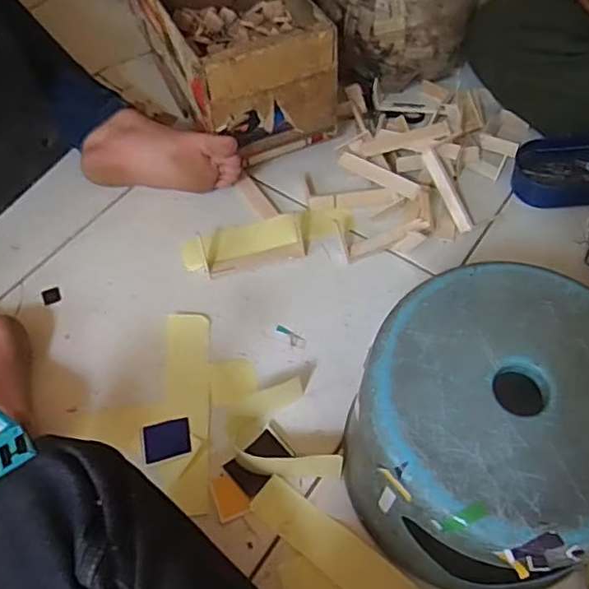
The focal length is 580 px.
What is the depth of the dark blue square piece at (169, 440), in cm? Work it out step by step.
Edges: (142, 446), (190, 434)
Actual size ≈ 4.7 cm
Apparent size = sqrt((190 - 142)^2 + (446 - 434)^2) = 49 px
Depth = focal length * actual size / apparent size = 580 * 4.7 / 49 = 55.6 cm
